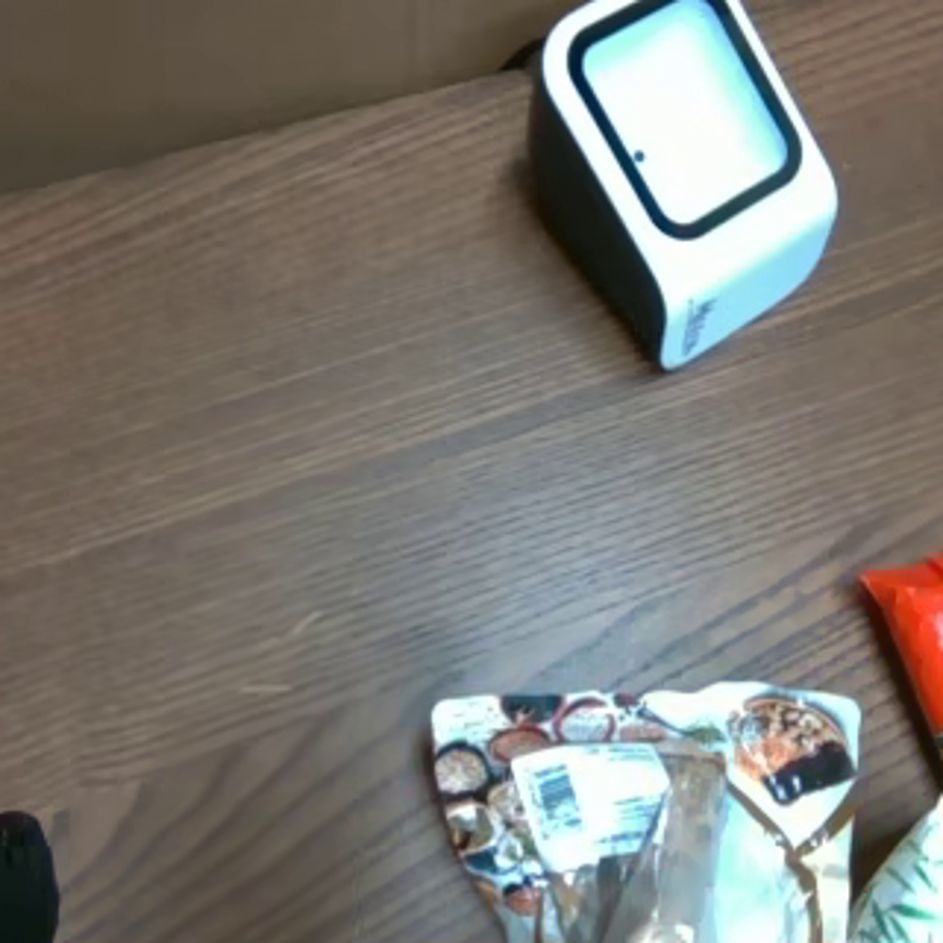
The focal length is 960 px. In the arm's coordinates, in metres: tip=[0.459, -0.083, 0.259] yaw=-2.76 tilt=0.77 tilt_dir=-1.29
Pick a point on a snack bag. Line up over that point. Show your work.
Snack bag: pixel (647, 812)
Spot straight below the gripper: (467, 847)
Offset right in the image ≈ 0.058 m
Offset up in the image ≈ 0.012 m
Image right, in the arm's axes = (cos(yaw), sin(yaw)) = (cos(-2.76), sin(-2.76)) = (-0.928, -0.372)
Image up, in the arm's axes = (-sin(yaw), cos(yaw)) = (0.372, -0.928)
Move = offset right × image right + offset up × image up = 0.058 × (-0.928, -0.372) + 0.012 × (0.372, -0.928) = (-0.049, -0.033) m
Goal = tip + move = (0.459, -0.083) + (-0.049, -0.033) = (0.410, -0.116) m
Distance to move = √((-0.049)² + (-0.033)²) = 0.059 m
Lined up before moving (within 0.02 m)? 0.059 ≥ 0.02, so no
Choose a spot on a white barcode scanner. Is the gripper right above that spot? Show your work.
White barcode scanner: pixel (674, 157)
Spot straight below the gripper: (467, 847)
Offset right in the image ≈ 0.065 m
Offset up in the image ≈ 0.242 m
Image right, in the arm's axes = (cos(yaw), sin(yaw)) = (cos(-2.76), sin(-2.76)) = (-0.928, -0.372)
Image up, in the arm's axes = (-sin(yaw), cos(yaw)) = (0.372, -0.928)
Move = offset right × image right + offset up × image up = 0.065 × (-0.928, -0.372) + 0.242 × (0.372, -0.928) = (0.030, -0.249) m
Goal = tip + move = (0.459, -0.083) + (0.030, -0.249) = (0.489, -0.332) m
Distance to move = √(0.030² + (-0.249)²) = 0.251 m
Lined up (within 0.02 m)? 0.251 ≥ 0.02, so no
